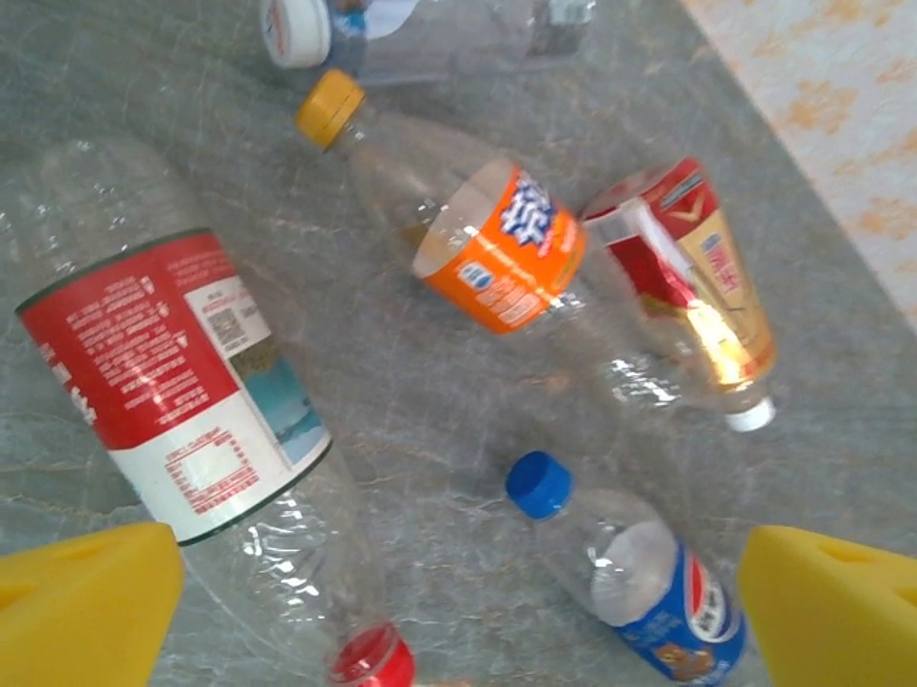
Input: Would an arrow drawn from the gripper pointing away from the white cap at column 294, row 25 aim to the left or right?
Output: Right.
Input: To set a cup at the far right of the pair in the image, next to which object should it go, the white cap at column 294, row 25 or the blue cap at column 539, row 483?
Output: The blue cap.
